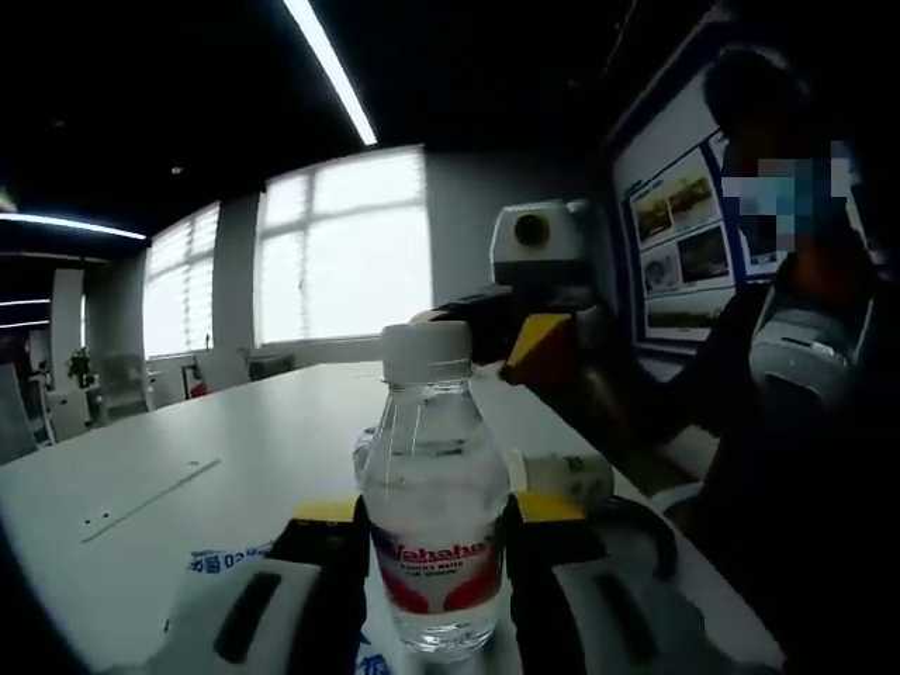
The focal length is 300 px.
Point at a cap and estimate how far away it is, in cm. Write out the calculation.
Position in the image: (426, 352)
Edge pixels: (383, 357), (471, 347)
Apparent span = √((471 - 383)² + (357 - 347)²) = 89 px
Physical span ≈ 2.7 cm
Distance from the camera = focal length × physical span / apparent span = 300 × 2.7 / 89 = 9.1 cm
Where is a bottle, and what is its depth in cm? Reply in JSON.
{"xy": [435, 528], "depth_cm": 7.9}
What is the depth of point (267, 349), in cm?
246.4
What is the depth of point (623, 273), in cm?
204.2
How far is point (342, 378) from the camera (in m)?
1.19
